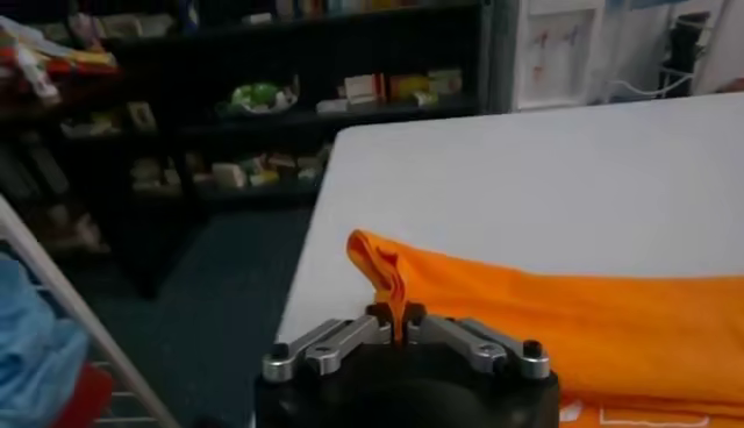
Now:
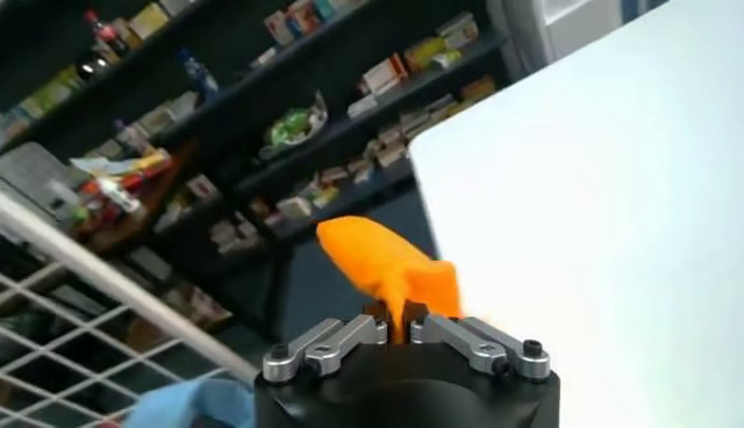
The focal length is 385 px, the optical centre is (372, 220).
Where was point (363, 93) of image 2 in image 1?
[338, 95]
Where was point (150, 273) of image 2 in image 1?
[44, 178]
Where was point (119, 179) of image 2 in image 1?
[45, 59]
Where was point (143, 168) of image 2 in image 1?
[79, 61]
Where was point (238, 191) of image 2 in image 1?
[179, 135]
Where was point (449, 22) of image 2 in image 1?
[440, 68]
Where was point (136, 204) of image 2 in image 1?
[52, 91]
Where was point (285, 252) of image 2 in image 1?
[201, 216]
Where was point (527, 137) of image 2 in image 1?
[441, 160]
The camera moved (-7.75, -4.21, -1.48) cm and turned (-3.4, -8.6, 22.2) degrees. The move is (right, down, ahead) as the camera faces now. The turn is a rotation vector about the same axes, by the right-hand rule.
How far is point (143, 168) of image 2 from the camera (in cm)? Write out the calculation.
In image 1: (79, 61)
Lens distortion: small
Corrected for the turn = (79, 61) rotated by (3.4, 8.6, -22.2) degrees = (119, 155)
Parallax in x = 119 − 143 = -24 px
Pixels from centre = 119 − 372 = -253 px
Depth = (focal length × move right − pixels from centre × move ahead) / parallax = (385 × (-7.75) − (-253) × (-1.48)) / (-24) = (-2983.75 − 374.44) / (-24) = -3358.19 / (-24) = 139.9 cm
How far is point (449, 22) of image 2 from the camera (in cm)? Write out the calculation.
In image 1: (440, 68)
Lens distortion: small
Corrected for the turn = (440, 68) rotated by (3.4, 8.6, -22.2) degrees = (431, 10)
Parallax in x = 431 − 449 = -18 px
Pixels from centre = 431 − 372 = 59 px
Depth = (focal length × move right − pixels from centre × move ahead) / parallax = (385 × (-7.75) − 59 × (-1.48)) / (-18) = (-2983.75 − (-87.32)) / (-18) = -2896.43 / (-18) = 160.9 cm
